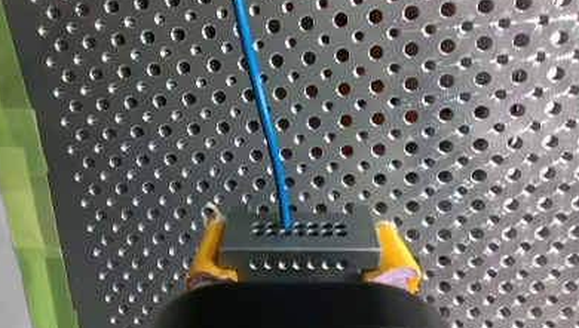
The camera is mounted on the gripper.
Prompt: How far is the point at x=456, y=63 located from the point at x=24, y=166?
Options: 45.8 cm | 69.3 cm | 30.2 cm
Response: 30.2 cm

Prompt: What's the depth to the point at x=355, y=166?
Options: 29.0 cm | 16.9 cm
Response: 29.0 cm

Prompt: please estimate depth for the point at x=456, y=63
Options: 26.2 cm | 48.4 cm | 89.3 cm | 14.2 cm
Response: 26.2 cm

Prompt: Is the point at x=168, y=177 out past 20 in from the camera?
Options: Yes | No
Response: No

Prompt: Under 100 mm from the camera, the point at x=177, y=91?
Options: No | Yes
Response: No

